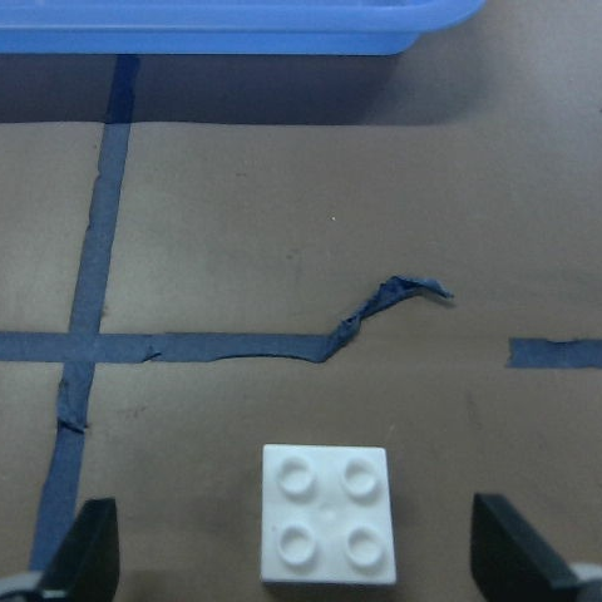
Q1. Going 0.1 m along the direction the fingers point: short of the tray at (159,30) still? True or false?
A1. false

Q2. How big is the sideways gap from the hand to the tray at (159,30), and which way, in m? Use a full sentence.
A2. The horizontal offset in the image from the tool tip to the tray at (159,30) is 0.044 m left.

Q3. How much should the hand move up or down, in its own frame, to line up with the tray at (159,30), in m? Use a full sentence.
A3. The gripper's vertical error to the tray at (159,30), expressed in its own frame, is 0.149 m up.

